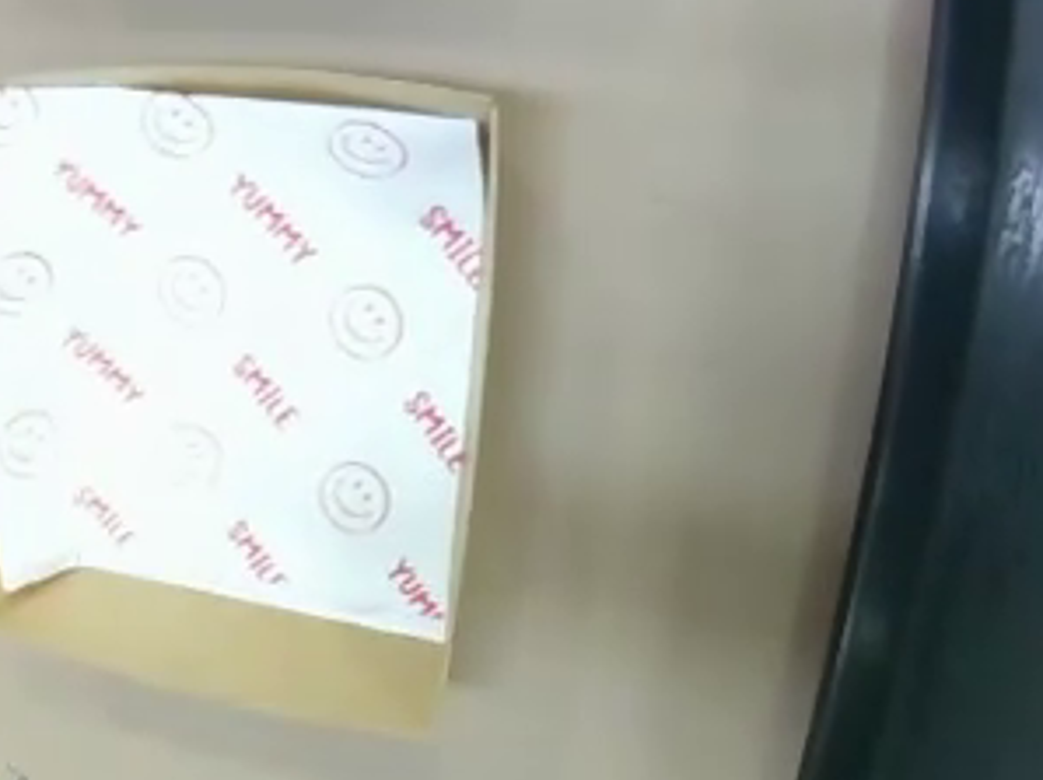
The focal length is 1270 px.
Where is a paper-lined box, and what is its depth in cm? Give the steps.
Position in the image: (372, 666)
Opposite edges: (182, 690), (227, 72)
Size in the image = √((227 - 182)² + (690 - 72)²) = 620 px
Real size ≈ 15.0 cm
Depth = focal length × real size / size in the image = 1270 × 15.0 / 620 = 30.7 cm
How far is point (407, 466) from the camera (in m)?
0.298
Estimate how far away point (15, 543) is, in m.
0.325
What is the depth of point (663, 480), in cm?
27.8
